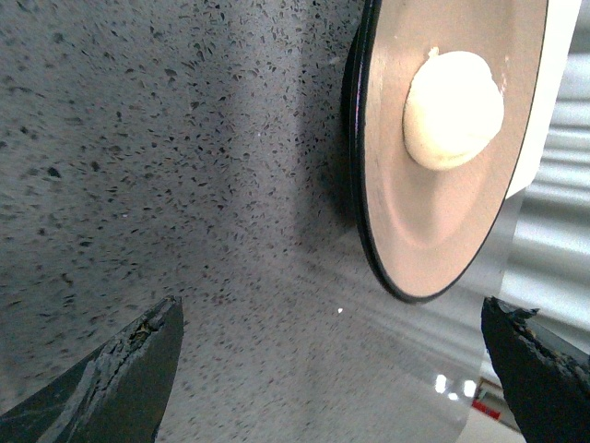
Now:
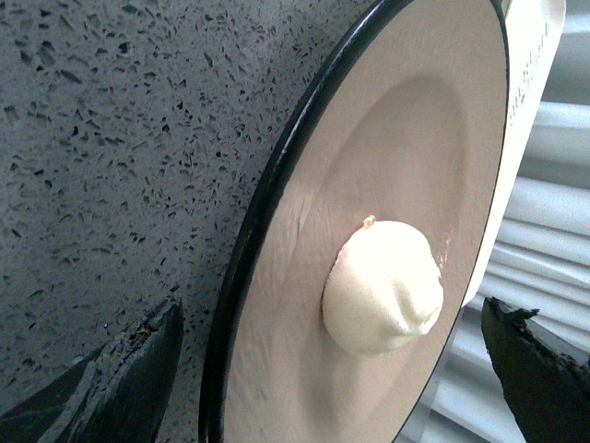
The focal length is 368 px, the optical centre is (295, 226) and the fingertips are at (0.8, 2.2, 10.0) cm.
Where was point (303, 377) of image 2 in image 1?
[395, 189]
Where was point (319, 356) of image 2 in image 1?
[405, 174]
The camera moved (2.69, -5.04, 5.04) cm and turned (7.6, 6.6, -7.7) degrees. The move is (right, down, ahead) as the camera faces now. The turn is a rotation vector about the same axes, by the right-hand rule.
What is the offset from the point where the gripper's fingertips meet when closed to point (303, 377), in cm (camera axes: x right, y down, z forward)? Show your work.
In image 1: (395, 189)
Lens distortion: small
Corrected for the turn = (395, 189) rotated by (-7.6, -6.6, 7.7) degrees = (351, 249)
Disparity in y = 249 - 377 = -128 px
Pixels from centre = 249 - 226 = 23 px
Depth = (focal length * move down - pixels from centre * move ahead) / disparity = (368 * (-5.04) - 23 * 5.04) / (-128) = (-1854.72 - 115.92) / (-128) = -1970.64 / (-128) = 15.4 cm
Right of the camera = (x - centre x) * depth / focal length = (303 - 295) * 15.4 / 368 = 0.3 cm
Down from the camera = (y - centre y) * depth / focal length = (377 - 226) * 15.4 / 368 = 6.3 cm
From the fingertips = (right, down, depth) - fingertips = (0.3, 6.3, 15.4) - (0.8, 2.2, 10.0) = (-0.5, 4.1, 5.4) cm
Would the fingertips close on that exact spot? no
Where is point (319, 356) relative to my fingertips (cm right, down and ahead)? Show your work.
In image 1: (405, 174)
Lens distortion: small
Corrected for the turn = (405, 174) rotated by (-7.6, -6.6, 7.7) degrees = (362, 236)
Disparity in y = 236 - 356 = -120 px
Pixels from centre = 236 - 226 = 10 px
Depth = (focal length * move down - pixels from centre * move ahead) / disparity = (368 * (-5.04) - 10 * 5.04) / (-120) = (-1854.72 - 50.4) / (-120) = -1905.12 / (-120) = 15.9 cm
Right of the camera = (x - centre x) * depth / focal length = (319 - 295) * 15.9 / 368 = 1.0 cm
Down from the camera = (y - centre y) * depth / focal length = (356 - 226) * 15.9 / 368 = 5.6 cm
From the fingertips = (right, down, depth) - fingertips = (1.0, 5.6, 15.9) - (0.8, 2.2, 10.0) = (0.2, 3.4, 5.9) cm
Would the fingertips close on that exact spot? no
